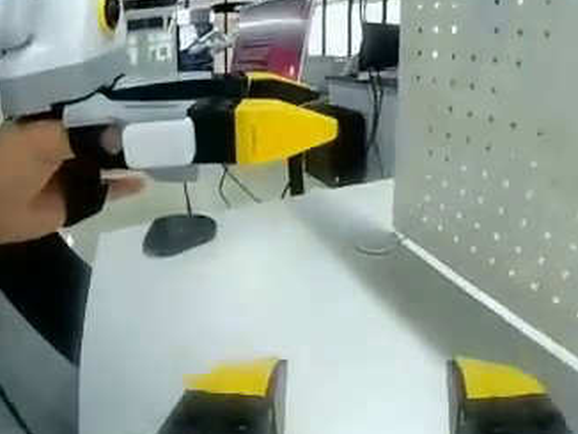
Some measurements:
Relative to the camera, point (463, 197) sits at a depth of 12.9 inches.
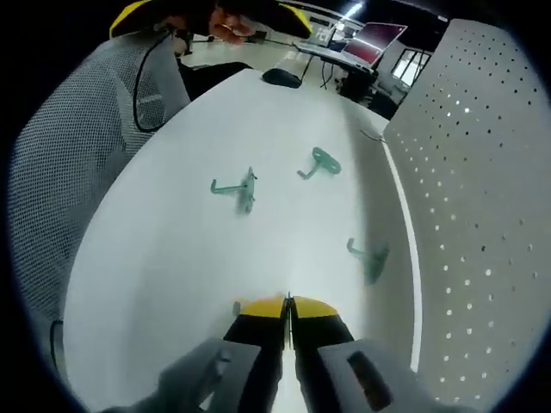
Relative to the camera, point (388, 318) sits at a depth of 5.6 inches.
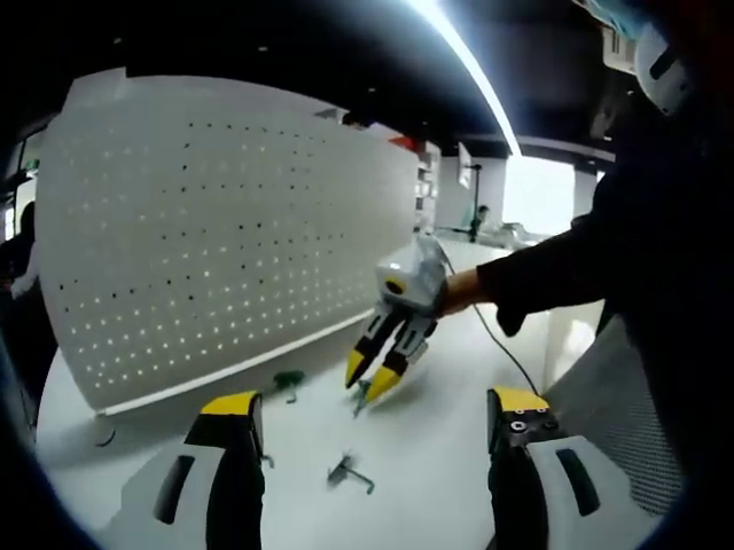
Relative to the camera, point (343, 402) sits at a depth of 11.0 inches.
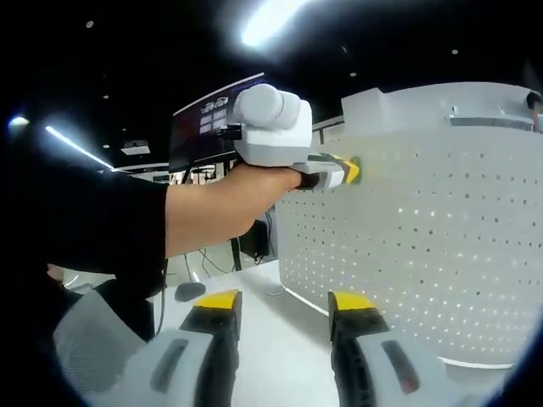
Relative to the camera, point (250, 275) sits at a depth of 22.9 inches.
